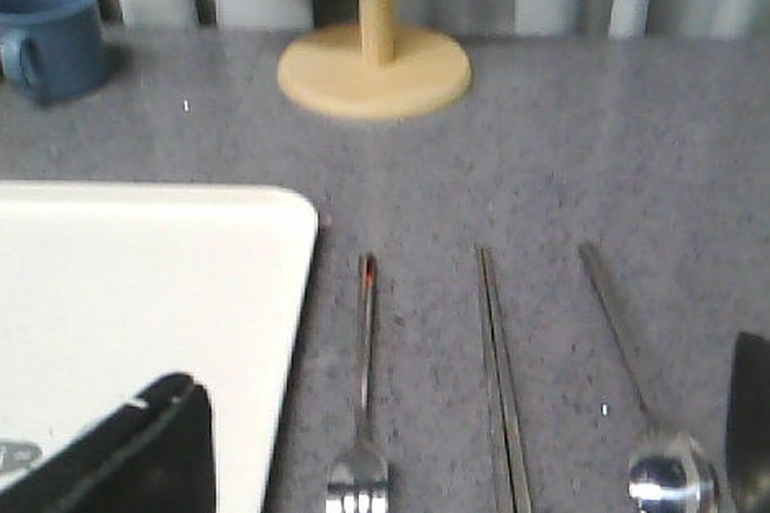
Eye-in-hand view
The Euclidean distance from the gripper fingertips to the spoon is 25 cm.
The Euclidean distance from the gripper fingertips to the fork is 23 cm.
